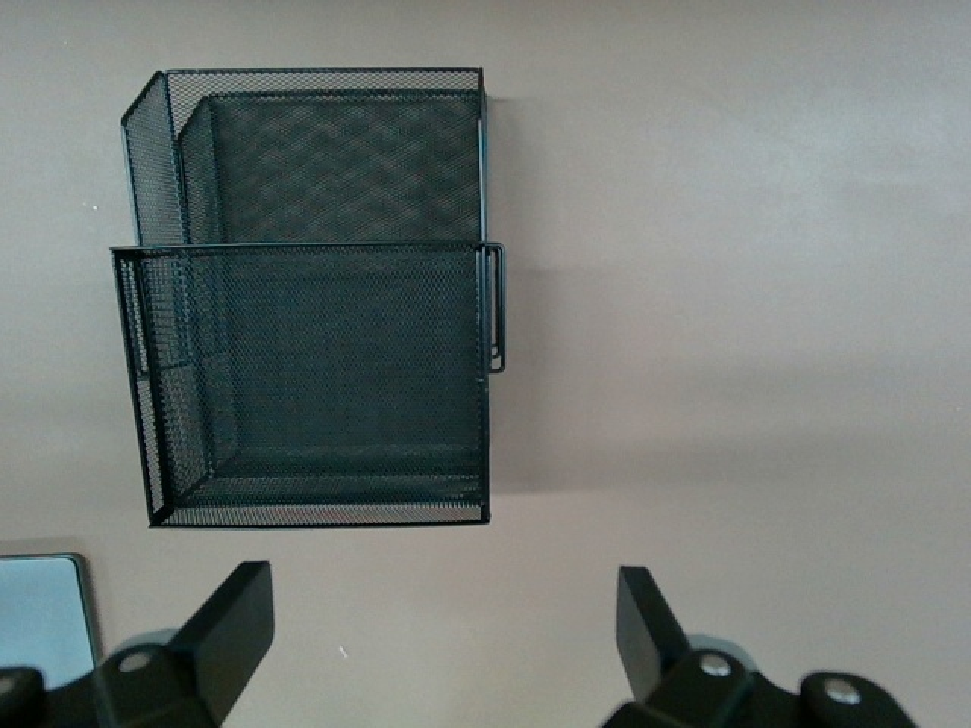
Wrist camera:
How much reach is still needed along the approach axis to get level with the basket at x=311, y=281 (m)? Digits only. 0.383
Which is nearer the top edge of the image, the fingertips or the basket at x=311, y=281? the basket at x=311, y=281
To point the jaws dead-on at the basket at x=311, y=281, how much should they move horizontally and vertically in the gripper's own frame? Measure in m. 0.147 to the left; 0.093 up
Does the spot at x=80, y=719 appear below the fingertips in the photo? yes
